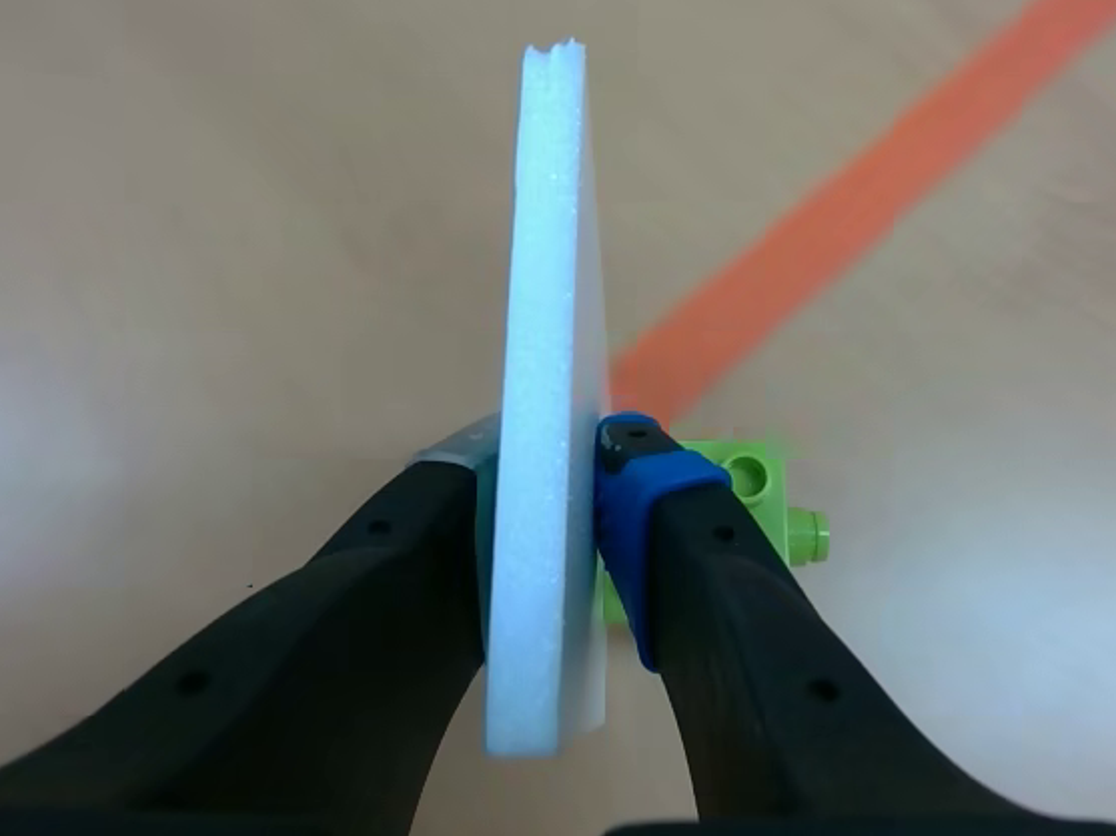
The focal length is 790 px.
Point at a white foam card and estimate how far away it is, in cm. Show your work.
Position in the image: (547, 307)
Edge pixels: (543, 756), (562, 42)
Size in the image = √((562 − 543)² + (756 − 42)²) = 714 px
True size ≈ 8.4 cm
Distance = focal length × true size ÷ size in the image = 790 × 8.4 ÷ 714 = 9.3 cm
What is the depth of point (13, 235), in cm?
20.7
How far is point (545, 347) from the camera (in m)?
0.090
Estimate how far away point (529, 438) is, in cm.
8.8
